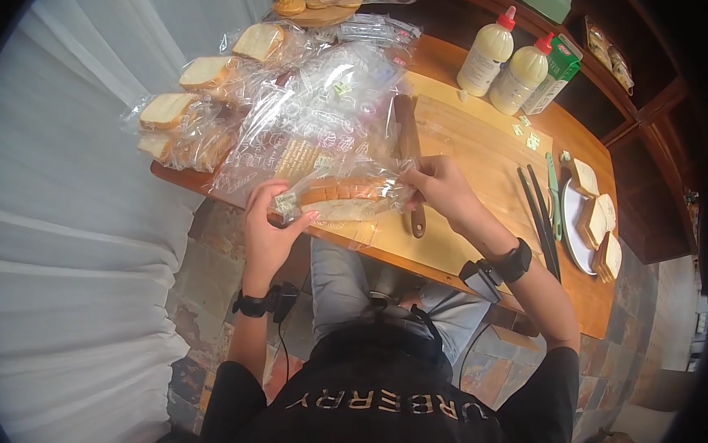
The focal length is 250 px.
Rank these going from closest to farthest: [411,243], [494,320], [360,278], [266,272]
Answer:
[266,272] < [411,243] < [360,278] < [494,320]

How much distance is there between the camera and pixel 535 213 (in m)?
0.373

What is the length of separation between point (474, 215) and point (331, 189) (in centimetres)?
17.8

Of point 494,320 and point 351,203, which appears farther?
point 494,320

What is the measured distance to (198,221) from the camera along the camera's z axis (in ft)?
3.700

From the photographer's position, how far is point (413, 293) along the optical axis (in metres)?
0.984

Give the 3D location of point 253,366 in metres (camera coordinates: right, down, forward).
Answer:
(-0.174, 0.255, 0.361)

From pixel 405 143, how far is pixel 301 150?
176 millimetres

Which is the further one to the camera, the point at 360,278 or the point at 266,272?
the point at 360,278

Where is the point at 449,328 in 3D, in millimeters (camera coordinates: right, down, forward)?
(246, 262, 557)

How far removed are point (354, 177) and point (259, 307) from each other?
235mm

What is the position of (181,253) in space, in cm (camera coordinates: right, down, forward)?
(-89.7, 15.5, 107.8)

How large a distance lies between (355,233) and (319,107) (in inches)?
9.51

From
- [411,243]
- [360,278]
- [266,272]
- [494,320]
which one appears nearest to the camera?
[266,272]

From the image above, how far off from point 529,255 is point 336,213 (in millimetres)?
266

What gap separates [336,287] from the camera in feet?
1.837

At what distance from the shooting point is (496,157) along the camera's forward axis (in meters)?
0.411

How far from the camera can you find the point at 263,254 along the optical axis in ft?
1.044

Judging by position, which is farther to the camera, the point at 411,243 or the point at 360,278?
the point at 360,278

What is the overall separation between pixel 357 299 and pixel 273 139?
0.397 meters

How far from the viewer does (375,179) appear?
0.320 m

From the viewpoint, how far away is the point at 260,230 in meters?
0.314

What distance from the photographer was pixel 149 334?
0.886 metres
